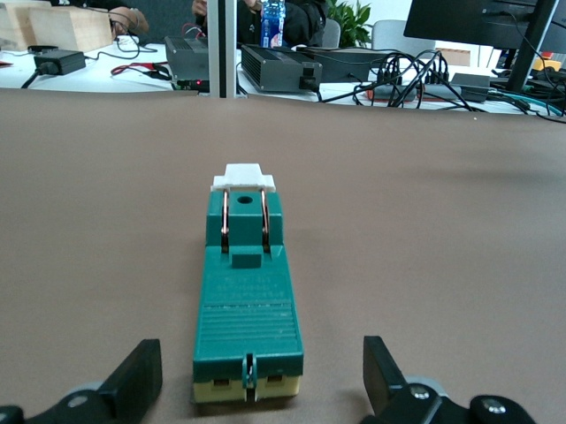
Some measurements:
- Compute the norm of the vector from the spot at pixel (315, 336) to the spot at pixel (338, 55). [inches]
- 28.3 inches
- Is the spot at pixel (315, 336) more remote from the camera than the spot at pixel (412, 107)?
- no
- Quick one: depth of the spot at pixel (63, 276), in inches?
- 7.6 inches
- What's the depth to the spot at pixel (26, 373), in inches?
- 5.7 inches
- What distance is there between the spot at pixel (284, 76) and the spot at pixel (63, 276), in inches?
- 20.8 inches
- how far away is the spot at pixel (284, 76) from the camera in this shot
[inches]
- 24.4 inches
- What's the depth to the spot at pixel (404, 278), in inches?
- 8.5 inches
